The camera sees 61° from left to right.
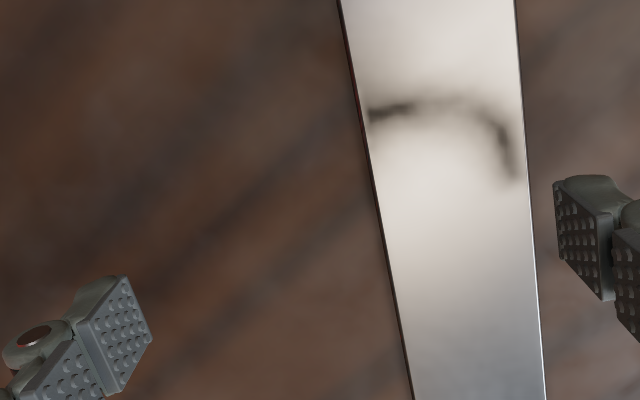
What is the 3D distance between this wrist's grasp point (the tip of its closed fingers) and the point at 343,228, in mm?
35

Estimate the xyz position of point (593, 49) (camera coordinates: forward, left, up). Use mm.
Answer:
(159, -81, 44)

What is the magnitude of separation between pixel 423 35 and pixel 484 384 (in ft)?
0.42

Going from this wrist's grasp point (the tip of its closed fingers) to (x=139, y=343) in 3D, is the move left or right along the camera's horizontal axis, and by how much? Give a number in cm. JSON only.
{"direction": "left", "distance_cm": 5.5}

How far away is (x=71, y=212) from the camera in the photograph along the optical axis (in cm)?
18.3

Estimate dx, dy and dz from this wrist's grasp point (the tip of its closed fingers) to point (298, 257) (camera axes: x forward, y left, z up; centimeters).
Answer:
(3.8, 1.3, -0.2)

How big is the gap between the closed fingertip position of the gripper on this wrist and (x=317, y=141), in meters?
0.04

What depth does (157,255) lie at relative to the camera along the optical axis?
188 millimetres

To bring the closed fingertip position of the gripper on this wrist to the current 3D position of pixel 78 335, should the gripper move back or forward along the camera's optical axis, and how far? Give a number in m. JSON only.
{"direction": "back", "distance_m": 0.018}

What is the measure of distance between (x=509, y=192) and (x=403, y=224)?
3.5cm

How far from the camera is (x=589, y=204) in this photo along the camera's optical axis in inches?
4.80

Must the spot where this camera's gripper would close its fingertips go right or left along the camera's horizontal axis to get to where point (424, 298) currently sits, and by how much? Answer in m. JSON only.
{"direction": "right", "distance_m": 0.031}

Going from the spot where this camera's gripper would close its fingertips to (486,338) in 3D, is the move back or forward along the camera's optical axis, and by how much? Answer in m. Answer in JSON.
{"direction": "forward", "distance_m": 0.045}

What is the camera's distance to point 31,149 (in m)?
0.17

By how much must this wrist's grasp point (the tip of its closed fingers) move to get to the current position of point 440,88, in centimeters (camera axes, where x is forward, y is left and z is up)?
(1.3, -3.1, 5.1)

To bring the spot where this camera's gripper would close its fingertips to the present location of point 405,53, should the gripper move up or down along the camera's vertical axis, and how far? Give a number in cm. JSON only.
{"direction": "up", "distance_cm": 6.1}

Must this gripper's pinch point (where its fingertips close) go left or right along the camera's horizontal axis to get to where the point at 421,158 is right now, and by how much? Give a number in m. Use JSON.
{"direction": "right", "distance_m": 0.027}

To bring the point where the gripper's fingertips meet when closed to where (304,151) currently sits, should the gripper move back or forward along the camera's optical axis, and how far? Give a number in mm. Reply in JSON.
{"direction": "forward", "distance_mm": 24}

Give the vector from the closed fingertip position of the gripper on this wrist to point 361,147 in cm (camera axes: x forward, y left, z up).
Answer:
(2.3, -0.8, 3.4)

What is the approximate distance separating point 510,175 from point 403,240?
4.0 cm
